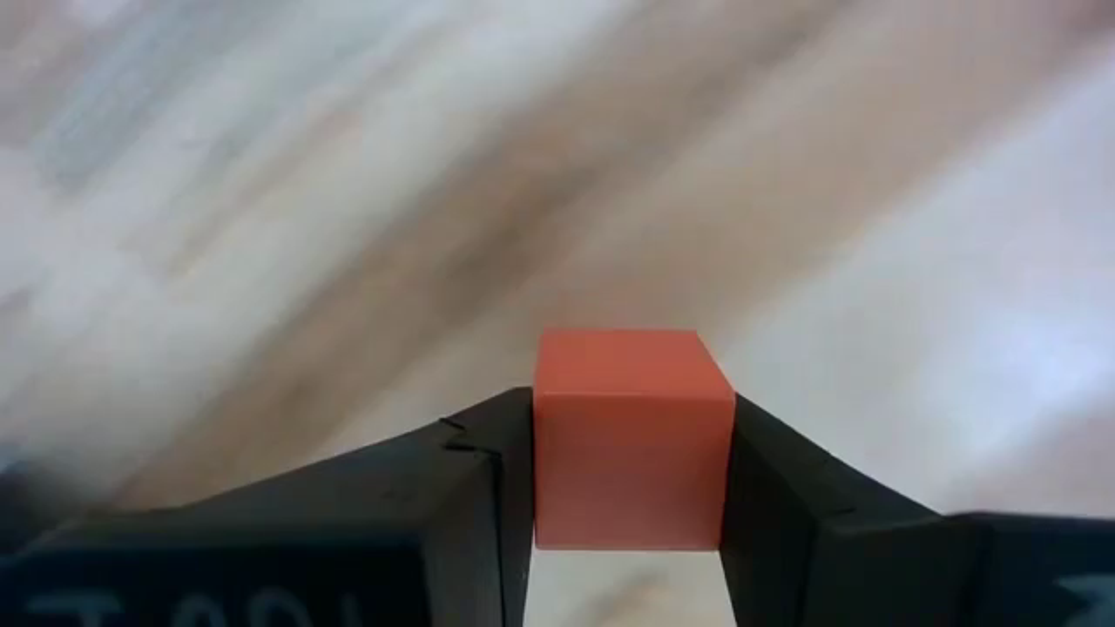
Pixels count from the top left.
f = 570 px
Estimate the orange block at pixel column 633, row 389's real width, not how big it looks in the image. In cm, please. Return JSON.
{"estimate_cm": 3.0}
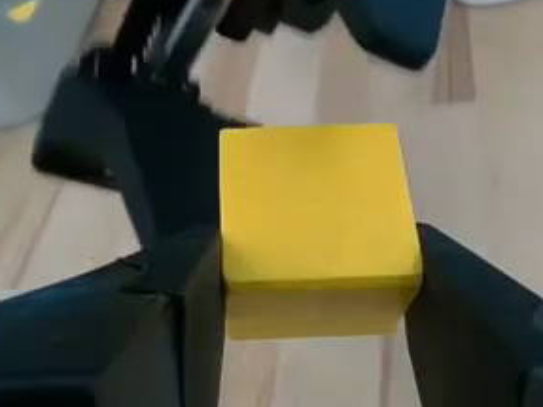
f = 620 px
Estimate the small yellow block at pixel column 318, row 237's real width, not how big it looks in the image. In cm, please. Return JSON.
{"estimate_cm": 3.0}
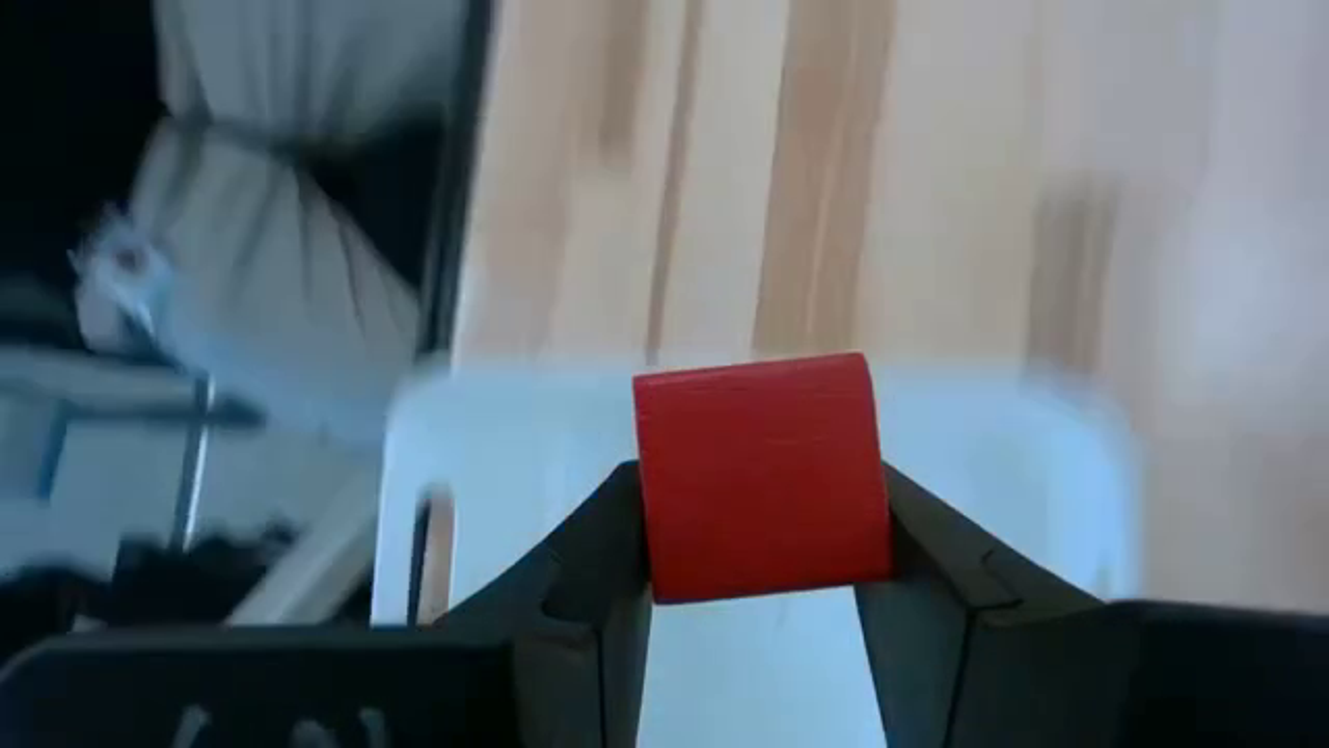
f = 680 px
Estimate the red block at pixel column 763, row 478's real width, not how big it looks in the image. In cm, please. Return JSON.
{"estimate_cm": 2.9}
